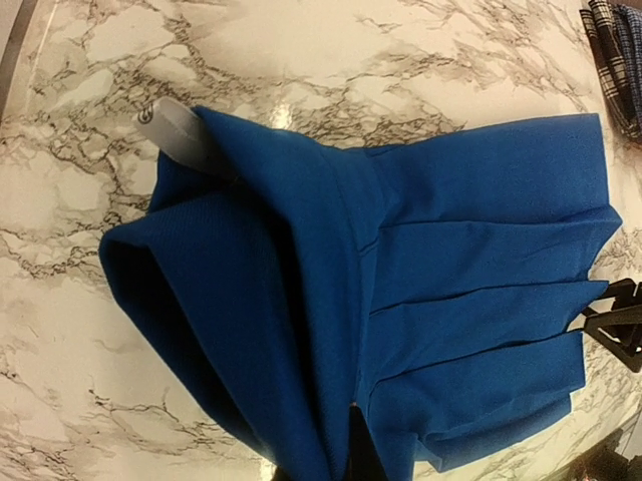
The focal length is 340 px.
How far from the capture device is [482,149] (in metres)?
0.224

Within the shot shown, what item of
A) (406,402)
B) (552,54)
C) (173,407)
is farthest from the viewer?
(552,54)

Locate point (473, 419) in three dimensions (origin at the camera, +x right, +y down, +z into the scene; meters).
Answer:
(0.124, 0.146, 0.244)

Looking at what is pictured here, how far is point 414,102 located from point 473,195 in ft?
0.260

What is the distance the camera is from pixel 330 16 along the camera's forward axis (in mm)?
197

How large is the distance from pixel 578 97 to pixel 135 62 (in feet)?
1.374

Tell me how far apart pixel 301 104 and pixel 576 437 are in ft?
1.832

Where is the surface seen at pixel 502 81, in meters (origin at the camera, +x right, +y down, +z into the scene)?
(0.152, -0.144, 0.244)

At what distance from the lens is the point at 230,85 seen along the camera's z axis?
18.4 centimetres

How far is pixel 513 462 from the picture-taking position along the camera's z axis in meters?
0.306

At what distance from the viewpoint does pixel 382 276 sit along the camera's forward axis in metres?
0.218

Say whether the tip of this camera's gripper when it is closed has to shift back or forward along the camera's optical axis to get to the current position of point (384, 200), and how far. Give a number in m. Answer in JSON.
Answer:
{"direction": "forward", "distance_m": 0.118}

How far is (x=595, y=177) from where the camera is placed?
0.241 m

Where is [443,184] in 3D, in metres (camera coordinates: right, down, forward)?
(0.079, -0.043, 0.219)

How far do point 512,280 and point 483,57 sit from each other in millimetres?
190

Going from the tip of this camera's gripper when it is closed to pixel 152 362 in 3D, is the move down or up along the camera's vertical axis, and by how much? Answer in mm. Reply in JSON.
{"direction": "down", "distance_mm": 20}

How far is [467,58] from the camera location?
232mm

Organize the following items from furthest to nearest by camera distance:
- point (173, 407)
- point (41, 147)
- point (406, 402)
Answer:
point (406, 402), point (173, 407), point (41, 147)

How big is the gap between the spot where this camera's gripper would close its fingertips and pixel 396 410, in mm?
165

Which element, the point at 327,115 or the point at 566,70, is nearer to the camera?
the point at 327,115

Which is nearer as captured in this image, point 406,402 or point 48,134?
point 48,134

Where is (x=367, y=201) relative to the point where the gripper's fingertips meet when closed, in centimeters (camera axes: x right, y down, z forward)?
(2.3, -8.0, 10.5)

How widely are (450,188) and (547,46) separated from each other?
0.229m

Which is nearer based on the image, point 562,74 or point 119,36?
point 119,36

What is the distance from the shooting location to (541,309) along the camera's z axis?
0.256m

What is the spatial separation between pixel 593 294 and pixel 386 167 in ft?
0.862

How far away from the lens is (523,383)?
0.255 m
